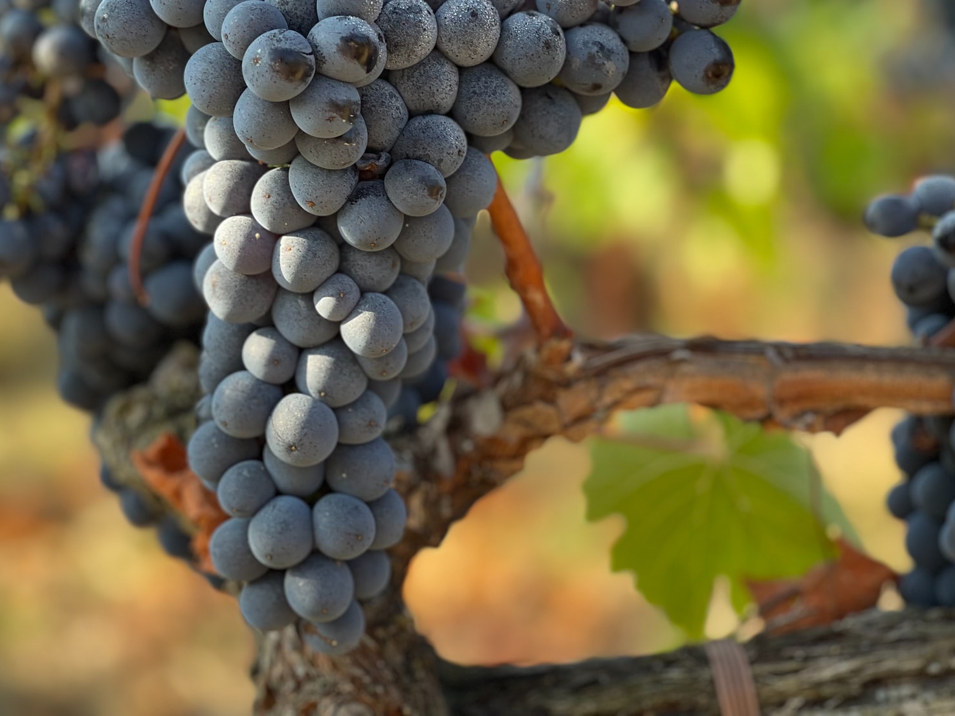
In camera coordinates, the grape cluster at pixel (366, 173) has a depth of 36.6 centimetres.
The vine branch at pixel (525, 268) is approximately 0.9 centimetres in width.
